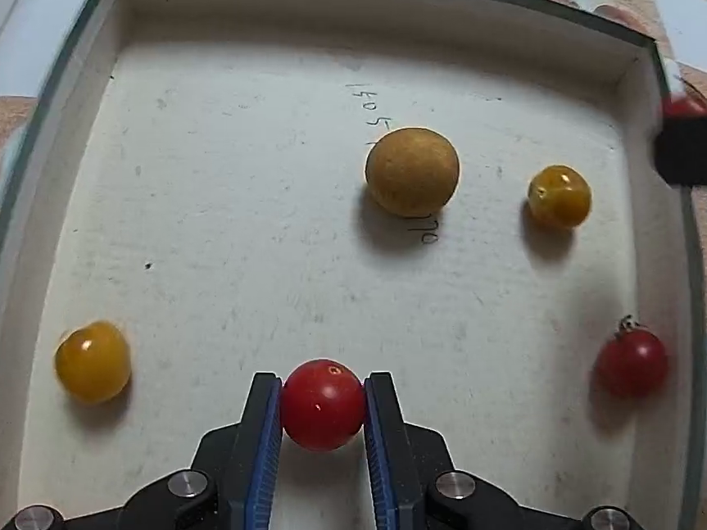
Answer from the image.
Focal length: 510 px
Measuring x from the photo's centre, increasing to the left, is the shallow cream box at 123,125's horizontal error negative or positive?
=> Positive
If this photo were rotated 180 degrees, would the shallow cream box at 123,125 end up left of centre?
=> No
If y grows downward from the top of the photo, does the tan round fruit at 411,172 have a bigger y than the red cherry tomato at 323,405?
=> No
